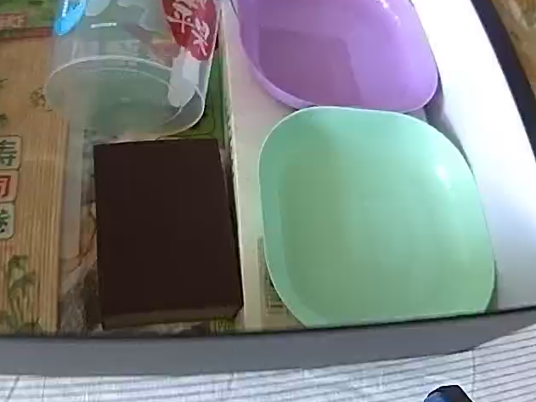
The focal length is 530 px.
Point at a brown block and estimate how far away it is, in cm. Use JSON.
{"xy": [163, 234], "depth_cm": 25.9}
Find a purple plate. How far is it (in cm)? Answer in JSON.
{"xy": [331, 29], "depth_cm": 31.2}
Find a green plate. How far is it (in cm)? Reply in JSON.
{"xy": [369, 216], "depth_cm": 27.4}
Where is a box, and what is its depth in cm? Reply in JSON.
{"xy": [171, 347], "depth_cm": 17.1}
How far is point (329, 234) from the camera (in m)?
0.268
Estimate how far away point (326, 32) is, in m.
0.311
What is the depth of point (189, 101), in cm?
26.2
